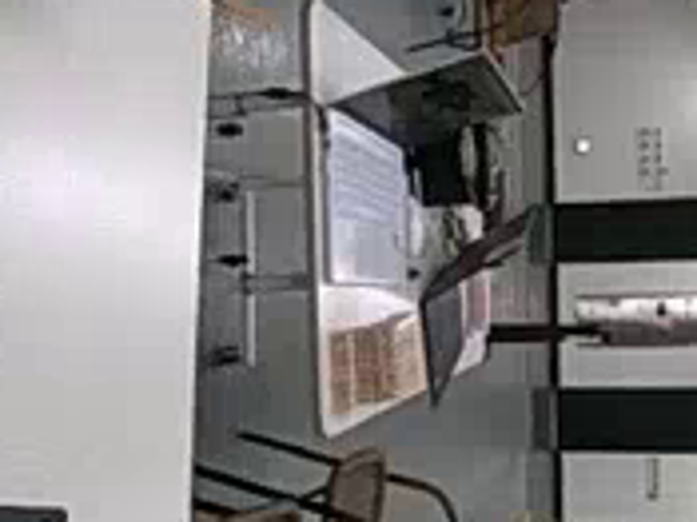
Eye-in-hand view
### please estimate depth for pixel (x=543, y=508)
969.8 centimeters

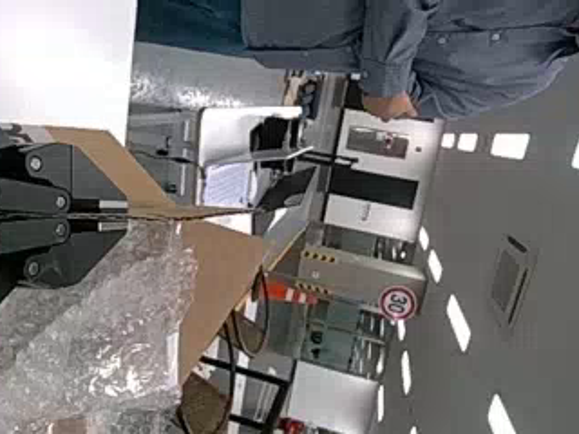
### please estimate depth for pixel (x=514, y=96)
81.7 centimeters

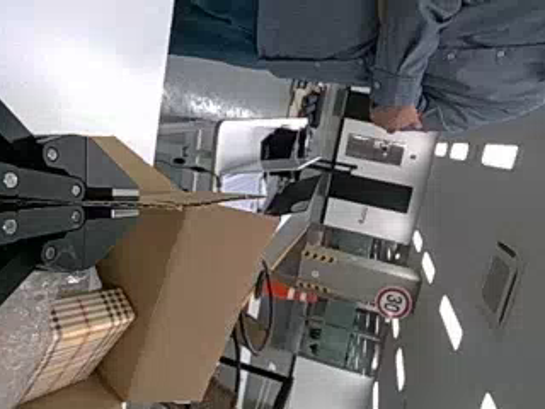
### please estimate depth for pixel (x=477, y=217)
501.6 centimeters

